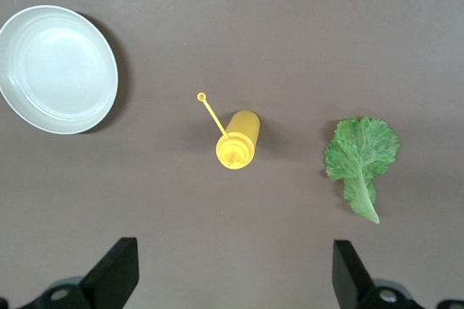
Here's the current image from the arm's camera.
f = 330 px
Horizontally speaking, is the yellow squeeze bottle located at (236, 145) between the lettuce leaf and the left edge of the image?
yes

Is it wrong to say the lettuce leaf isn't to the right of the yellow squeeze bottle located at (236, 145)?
yes

